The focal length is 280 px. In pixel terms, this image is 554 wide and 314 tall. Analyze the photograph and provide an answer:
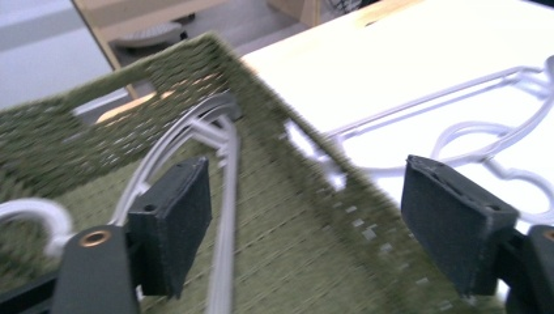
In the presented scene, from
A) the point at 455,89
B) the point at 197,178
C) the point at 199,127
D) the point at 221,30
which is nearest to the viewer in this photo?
the point at 197,178

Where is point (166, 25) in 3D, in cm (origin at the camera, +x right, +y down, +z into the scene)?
(-68.4, -80.8, 173.7)

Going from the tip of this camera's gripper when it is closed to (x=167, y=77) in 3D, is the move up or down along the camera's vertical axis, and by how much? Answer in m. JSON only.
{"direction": "up", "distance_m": 0.097}

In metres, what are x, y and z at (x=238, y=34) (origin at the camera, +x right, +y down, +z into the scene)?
(-0.247, -0.771, 1.788)

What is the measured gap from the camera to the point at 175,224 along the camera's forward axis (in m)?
0.073

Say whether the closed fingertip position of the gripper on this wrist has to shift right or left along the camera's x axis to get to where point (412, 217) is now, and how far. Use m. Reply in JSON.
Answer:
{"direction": "right", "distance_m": 0.036}

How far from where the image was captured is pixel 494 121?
1.169ft

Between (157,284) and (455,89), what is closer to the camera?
(157,284)

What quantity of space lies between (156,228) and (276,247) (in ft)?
0.703

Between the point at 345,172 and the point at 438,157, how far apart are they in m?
0.196

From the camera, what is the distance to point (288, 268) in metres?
0.254

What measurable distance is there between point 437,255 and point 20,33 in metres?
1.423

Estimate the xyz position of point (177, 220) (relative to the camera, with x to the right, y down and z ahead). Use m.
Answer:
(-0.026, 0.016, 0.073)

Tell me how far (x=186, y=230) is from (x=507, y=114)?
434mm

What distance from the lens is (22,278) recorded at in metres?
0.237

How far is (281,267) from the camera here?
0.837 ft

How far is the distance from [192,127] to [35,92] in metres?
1.212

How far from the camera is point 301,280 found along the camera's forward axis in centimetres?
24.7

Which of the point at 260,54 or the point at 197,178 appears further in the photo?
the point at 260,54

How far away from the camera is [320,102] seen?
40.3 centimetres

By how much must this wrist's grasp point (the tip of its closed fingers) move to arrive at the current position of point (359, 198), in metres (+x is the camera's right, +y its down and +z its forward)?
(0.046, 0.021, 0.079)

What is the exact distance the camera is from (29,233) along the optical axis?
0.895 ft

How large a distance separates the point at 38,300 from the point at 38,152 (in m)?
0.305

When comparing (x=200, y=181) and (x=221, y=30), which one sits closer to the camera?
(x=200, y=181)

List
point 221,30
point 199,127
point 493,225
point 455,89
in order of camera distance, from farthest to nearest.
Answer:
point 221,30, point 455,89, point 199,127, point 493,225

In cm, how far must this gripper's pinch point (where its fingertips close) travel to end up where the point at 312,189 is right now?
15.7

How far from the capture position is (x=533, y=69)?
1.290 ft
